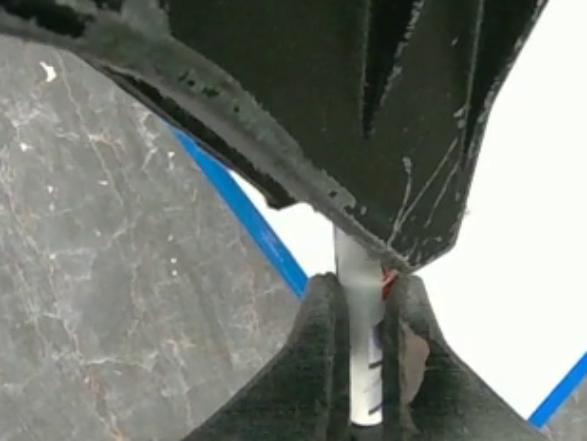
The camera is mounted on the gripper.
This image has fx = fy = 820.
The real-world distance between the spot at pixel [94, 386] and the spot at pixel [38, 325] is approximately 48 millimetres.
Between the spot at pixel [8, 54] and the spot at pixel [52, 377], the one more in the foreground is the spot at pixel [8, 54].
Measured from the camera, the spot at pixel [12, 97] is 449 millimetres away.
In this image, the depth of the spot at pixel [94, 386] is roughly 506 millimetres.
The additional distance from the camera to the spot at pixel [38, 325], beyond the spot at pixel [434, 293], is 226 millimetres.
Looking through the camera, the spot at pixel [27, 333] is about 504 millimetres away.
